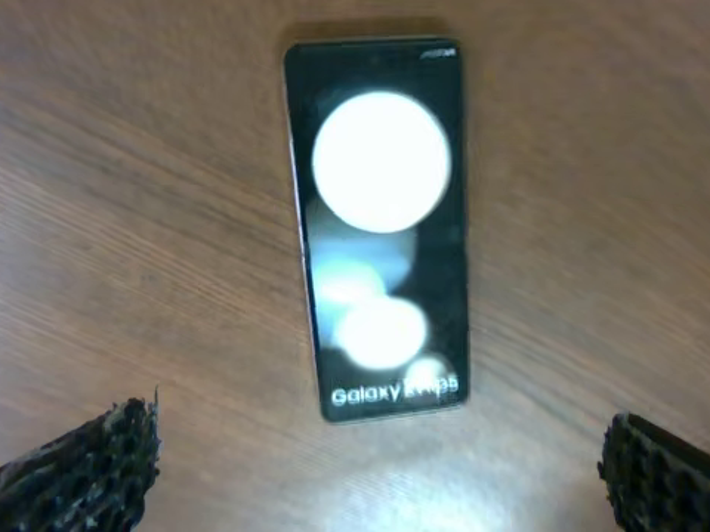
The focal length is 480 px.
I want to know how far the spot at pixel 406,339 is from the camera.
Answer:
21.5 cm.
What's the z-distance of the spot at pixel 437,161 from the camera?
Answer:
19.4 cm.
Tell me if the spot at pixel 167,74 is farther away than the spot at pixel 380,472.
Answer:
No.
Estimate the distance that separates the spot at pixel 437,161 and the spot at pixel 380,472.
Answer:
15.2 cm.
How far is the spot at pixel 45,280 from where the picture was taken?
Answer:
20.2 cm.
What's the distance from my viewpoint to the spot at pixel 511,188?
Answer:
20.7 cm.
